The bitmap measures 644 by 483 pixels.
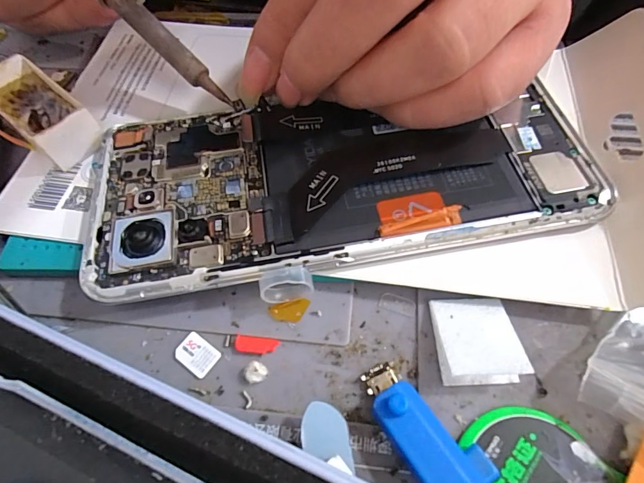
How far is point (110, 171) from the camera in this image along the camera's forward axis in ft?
0.449

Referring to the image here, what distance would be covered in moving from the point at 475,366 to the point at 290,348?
0.169 feet

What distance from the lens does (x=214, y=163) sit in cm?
13.6

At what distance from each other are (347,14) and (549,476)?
0.127 meters

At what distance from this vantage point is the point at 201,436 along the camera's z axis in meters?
0.079

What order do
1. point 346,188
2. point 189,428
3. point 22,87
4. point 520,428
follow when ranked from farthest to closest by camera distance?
point 22,87
point 346,188
point 520,428
point 189,428

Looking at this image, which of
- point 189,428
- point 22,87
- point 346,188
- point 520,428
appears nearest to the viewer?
point 189,428

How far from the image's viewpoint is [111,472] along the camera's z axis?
81mm

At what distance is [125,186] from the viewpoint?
0.133 metres

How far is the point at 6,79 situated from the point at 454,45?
0.165 meters

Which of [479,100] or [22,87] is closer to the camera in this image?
[479,100]

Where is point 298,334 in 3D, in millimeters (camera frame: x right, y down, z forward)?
(-7, 28, 117)

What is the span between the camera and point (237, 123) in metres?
0.146

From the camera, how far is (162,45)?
0.141m

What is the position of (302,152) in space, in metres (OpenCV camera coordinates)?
(-0.007, -0.031, 0.135)

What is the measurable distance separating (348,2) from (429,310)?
8.8 centimetres

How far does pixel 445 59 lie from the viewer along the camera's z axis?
0.337 ft

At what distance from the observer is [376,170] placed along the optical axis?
0.126m

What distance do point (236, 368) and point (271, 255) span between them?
0.114 feet

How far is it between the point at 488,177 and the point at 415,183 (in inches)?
0.92

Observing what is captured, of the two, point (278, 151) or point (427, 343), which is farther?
point (278, 151)

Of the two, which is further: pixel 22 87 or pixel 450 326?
pixel 22 87

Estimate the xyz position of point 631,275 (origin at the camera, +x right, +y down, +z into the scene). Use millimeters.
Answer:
(88, 10, 110)
